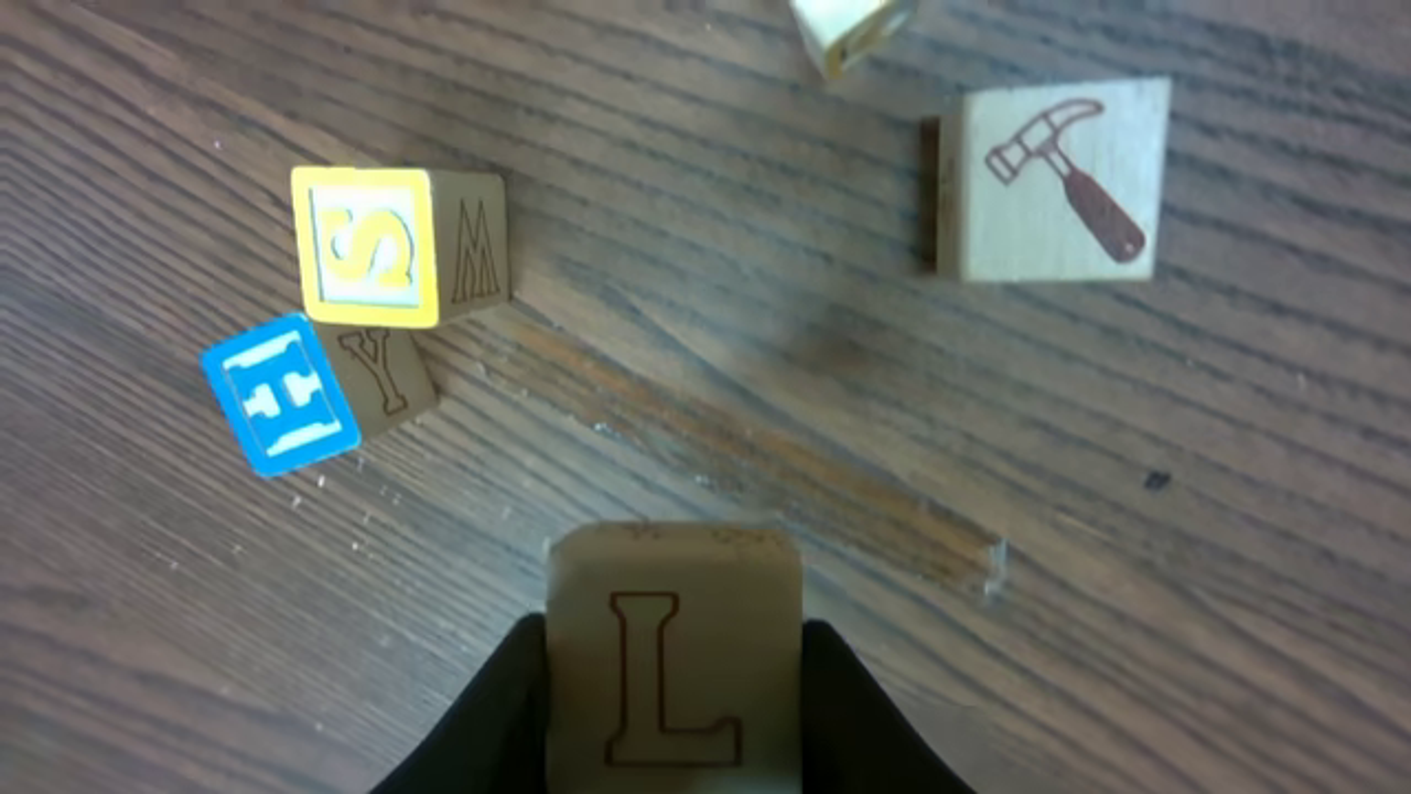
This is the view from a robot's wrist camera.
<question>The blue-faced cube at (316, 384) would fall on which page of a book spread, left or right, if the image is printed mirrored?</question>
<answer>right</answer>
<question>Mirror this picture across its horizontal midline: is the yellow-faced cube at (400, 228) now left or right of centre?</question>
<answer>left</answer>
